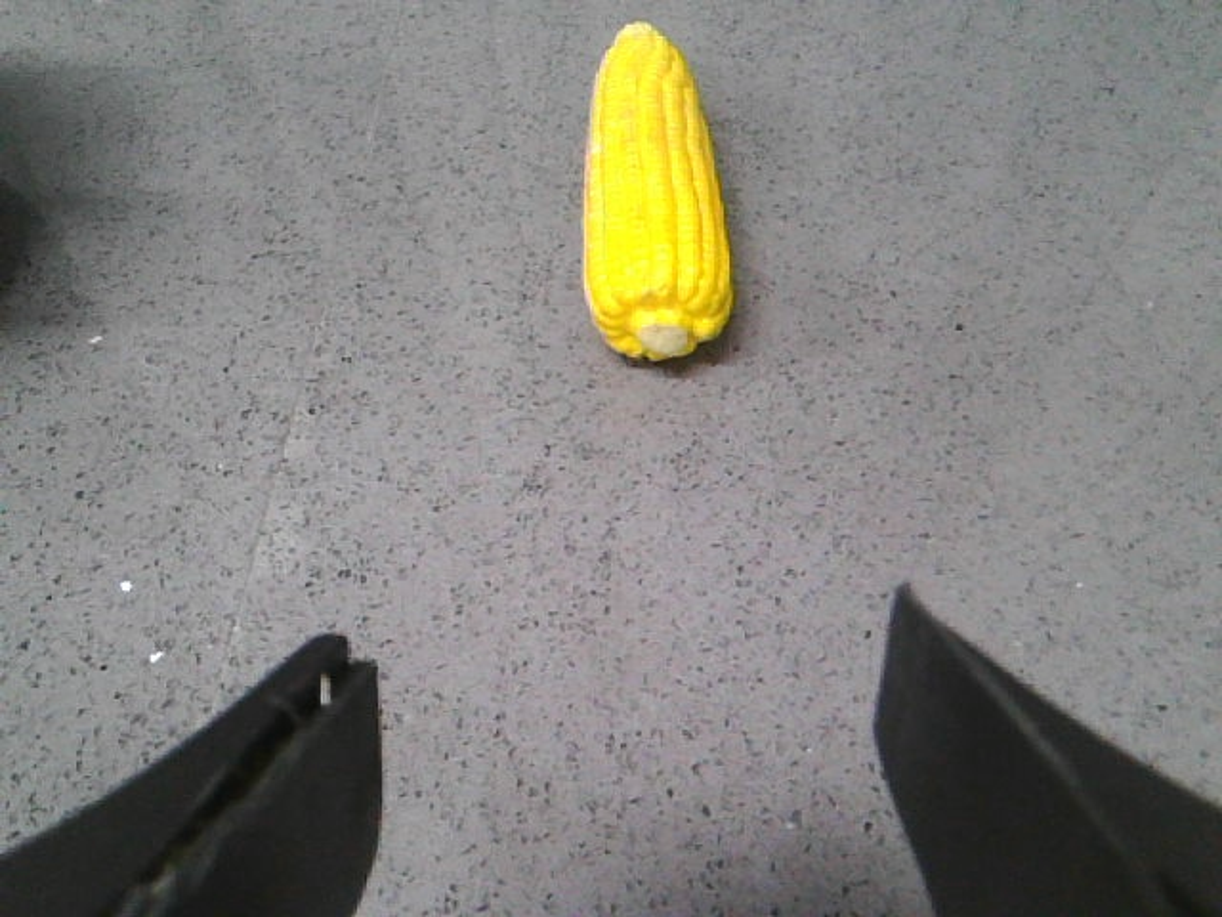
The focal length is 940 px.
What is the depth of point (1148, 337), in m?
0.35
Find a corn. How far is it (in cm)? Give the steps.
Location: (653, 191)
Edges: (582, 196), (720, 187)
Size in pixels = sqrt((720 - 582)**2 + (196 - 187)**2) = 138 px
Physical size ~ 5.0 cm
Depth = focal length * physical size / size in pixels = 940 * 5.0 / 138 = 34.1 cm
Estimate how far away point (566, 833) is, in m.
0.25
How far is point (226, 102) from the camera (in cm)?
43.1
